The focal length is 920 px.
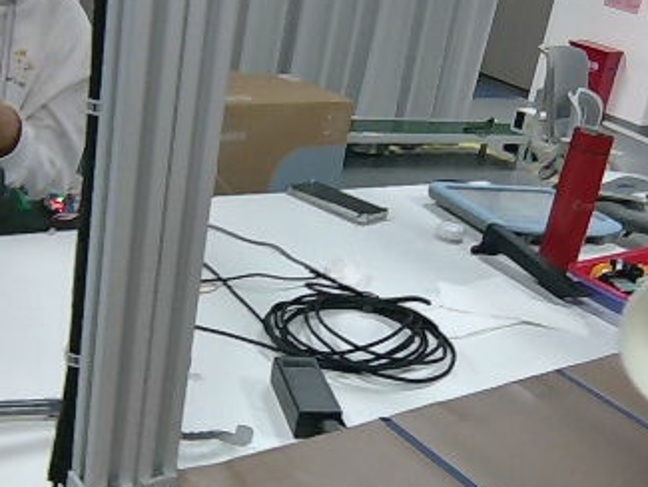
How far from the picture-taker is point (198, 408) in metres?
0.889

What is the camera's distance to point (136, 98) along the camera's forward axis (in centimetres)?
49.4

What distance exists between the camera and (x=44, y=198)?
1.268 m

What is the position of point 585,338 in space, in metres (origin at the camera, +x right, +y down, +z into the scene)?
(0.347, 0.126, 1.205)

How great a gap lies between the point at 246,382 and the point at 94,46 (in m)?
0.508

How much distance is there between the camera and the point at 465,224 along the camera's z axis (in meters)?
1.528

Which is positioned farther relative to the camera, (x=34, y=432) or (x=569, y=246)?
(x=569, y=246)

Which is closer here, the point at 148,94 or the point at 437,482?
the point at 148,94

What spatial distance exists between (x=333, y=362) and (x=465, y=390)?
150mm

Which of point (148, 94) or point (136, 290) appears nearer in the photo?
point (148, 94)

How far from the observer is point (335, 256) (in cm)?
130.1

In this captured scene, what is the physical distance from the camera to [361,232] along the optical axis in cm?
142.4

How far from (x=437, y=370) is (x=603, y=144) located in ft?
1.676

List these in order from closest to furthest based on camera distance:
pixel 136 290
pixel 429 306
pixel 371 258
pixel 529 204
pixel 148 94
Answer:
pixel 148 94 → pixel 136 290 → pixel 429 306 → pixel 371 258 → pixel 529 204

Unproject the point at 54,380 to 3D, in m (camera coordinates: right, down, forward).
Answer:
(-0.254, 0.130, 0.891)

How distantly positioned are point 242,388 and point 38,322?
0.232 meters

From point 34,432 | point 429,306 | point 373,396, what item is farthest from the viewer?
point 429,306

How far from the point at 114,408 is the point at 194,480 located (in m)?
0.117

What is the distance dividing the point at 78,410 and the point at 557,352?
726 millimetres

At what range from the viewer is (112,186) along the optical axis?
1.673 ft

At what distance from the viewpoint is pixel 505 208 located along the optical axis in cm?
156.6

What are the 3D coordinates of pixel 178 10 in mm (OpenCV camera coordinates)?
(-75, -120, 488)

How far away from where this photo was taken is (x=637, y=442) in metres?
0.820
